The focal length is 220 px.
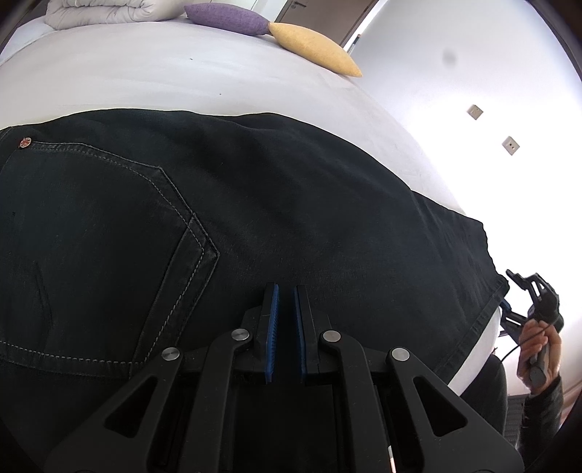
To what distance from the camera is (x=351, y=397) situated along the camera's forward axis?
1.88 inches

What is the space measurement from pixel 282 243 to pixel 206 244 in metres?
0.046

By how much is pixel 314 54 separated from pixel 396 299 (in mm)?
854

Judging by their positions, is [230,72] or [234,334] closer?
[234,334]

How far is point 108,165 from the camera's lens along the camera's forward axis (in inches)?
4.37

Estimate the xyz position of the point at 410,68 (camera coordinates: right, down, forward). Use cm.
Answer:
(107.5, -143.4, 128.2)

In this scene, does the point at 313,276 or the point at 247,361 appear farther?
the point at 313,276

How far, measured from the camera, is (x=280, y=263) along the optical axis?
0.131m

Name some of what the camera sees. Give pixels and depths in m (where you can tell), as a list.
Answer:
- black pants (254,203): 0.145 m
- yellow cushion (314,49): 0.603 m
- bed (189,76): 0.225 m
- purple cushion (226,18)
- folded duvet (98,13)

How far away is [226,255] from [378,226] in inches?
5.04

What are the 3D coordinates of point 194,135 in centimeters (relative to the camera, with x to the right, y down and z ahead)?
(-6.8, -7.7, 14.9)

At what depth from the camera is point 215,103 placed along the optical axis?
20.9 cm

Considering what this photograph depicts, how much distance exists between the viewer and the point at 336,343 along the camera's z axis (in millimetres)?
72

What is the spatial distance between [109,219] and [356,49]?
10.543ft

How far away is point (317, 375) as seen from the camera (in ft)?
0.210

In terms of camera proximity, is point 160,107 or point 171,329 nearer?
point 171,329

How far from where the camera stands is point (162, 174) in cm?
12.8

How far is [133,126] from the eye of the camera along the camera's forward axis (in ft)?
0.438
